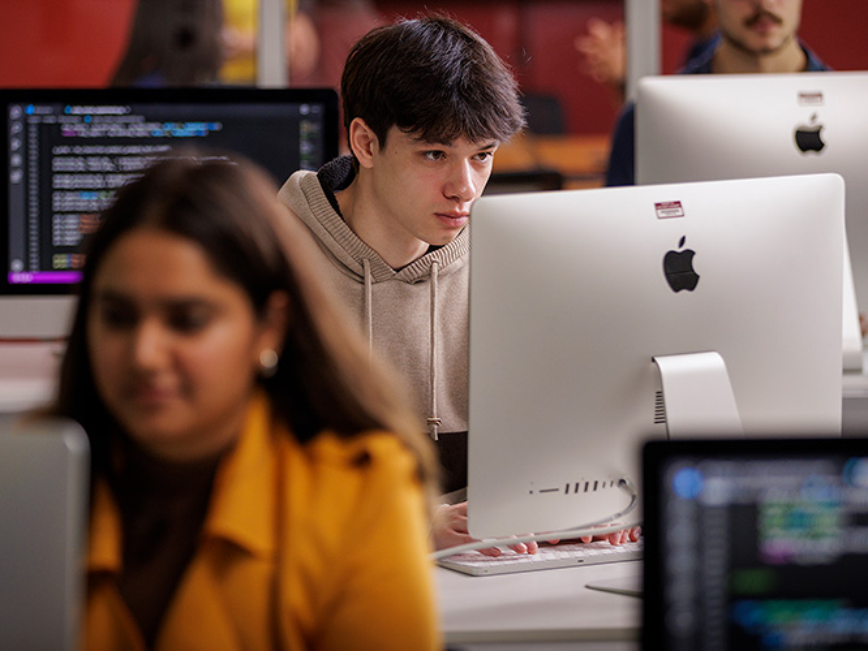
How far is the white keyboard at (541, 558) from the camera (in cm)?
482.7
